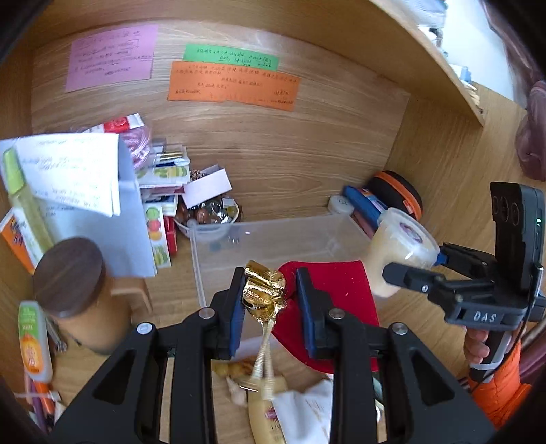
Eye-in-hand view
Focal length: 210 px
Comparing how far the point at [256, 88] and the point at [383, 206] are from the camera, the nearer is the point at [256, 88].
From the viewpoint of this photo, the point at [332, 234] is 14.5 inches away.
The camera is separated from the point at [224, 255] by 12.5 inches.
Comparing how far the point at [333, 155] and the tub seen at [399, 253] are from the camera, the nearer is the tub seen at [399, 253].
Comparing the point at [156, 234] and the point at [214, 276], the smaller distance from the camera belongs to the point at [156, 234].
